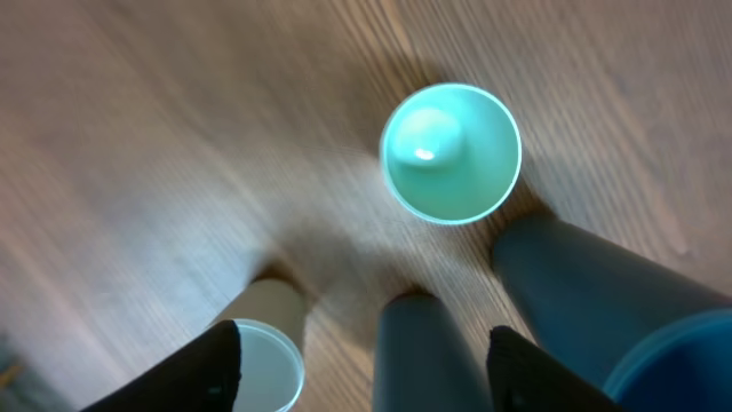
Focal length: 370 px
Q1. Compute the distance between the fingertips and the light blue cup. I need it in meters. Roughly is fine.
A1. approximately 0.21 m

